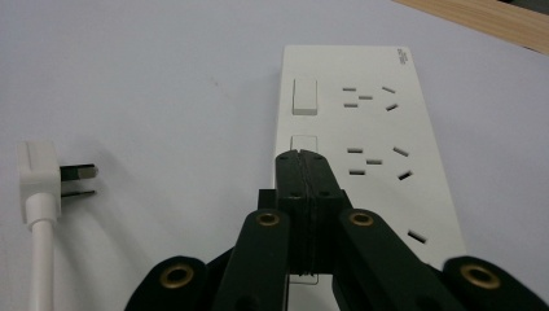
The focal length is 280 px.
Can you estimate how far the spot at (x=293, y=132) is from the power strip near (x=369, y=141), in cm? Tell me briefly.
Looks like 4.0 cm.
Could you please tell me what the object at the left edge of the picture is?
A white power plug
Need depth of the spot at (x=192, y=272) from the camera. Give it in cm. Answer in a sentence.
Its depth is about 5.7 cm.
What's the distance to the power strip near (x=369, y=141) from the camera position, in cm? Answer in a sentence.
The depth is 14.8 cm.
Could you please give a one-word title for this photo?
Electrical
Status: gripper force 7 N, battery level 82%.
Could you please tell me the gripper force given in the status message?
The gripper force is 7 N.
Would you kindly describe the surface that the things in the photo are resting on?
They are resting on a plain, pale, smooth surface.
